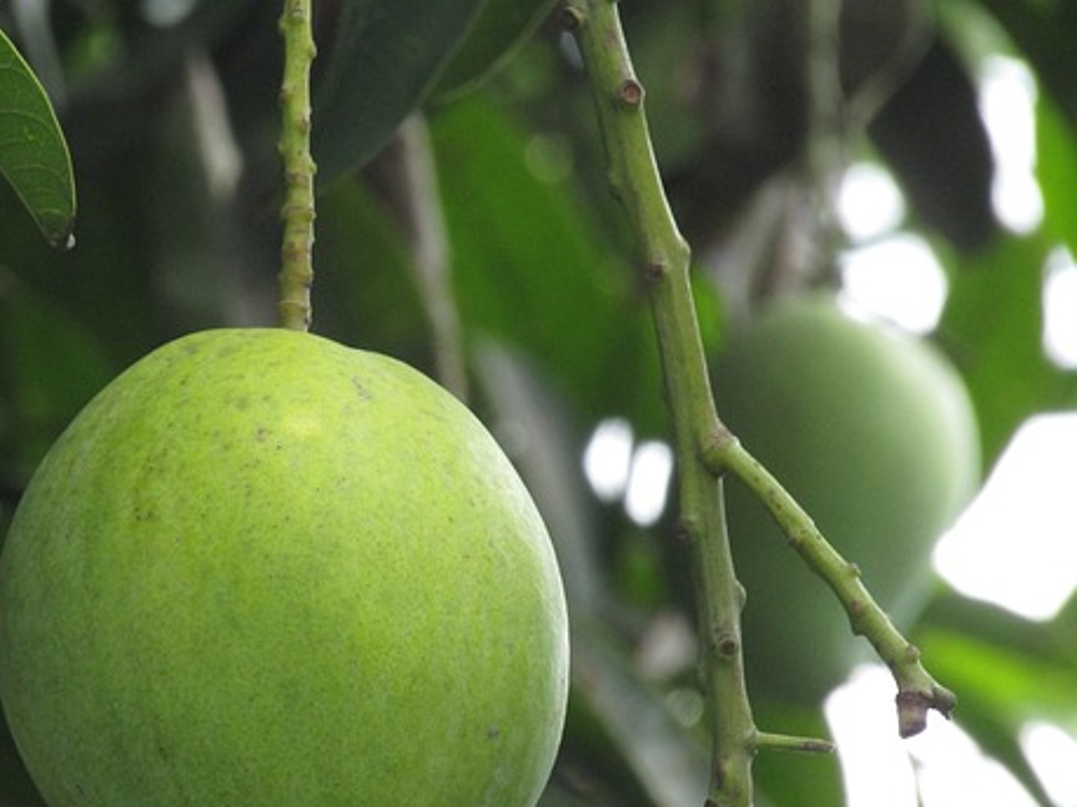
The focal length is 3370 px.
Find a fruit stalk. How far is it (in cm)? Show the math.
Location: (841, 585)
Edges: (723, 437), (944, 714)
Span in pixels = √((944 − 723)² + (714 − 437)²) = 354 px
True span ≈ 5.2 cm
Depth = focal length × true span / span in pixels = 3370 × 5.2 / 354 = 49.5 cm
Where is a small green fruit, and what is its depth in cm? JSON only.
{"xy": [282, 646], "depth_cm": 48.1}
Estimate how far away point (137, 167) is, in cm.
89.1
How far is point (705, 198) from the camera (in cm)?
100.8
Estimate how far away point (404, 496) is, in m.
0.496
